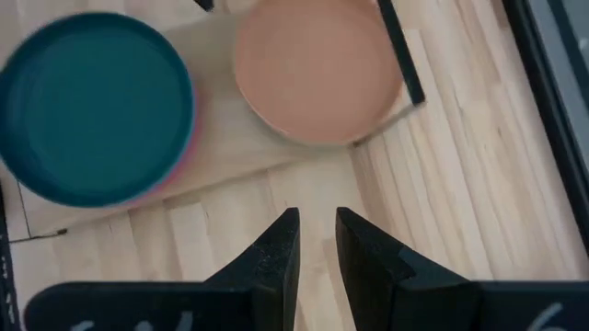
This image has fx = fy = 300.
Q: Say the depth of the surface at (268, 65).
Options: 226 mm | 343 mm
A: 343 mm
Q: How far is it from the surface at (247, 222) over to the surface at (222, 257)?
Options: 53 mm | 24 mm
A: 53 mm
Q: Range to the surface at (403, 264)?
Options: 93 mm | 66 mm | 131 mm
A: 66 mm
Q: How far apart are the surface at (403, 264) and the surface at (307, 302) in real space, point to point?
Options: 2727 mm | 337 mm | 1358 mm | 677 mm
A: 337 mm
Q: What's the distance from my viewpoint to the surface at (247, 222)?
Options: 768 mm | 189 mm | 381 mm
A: 381 mm
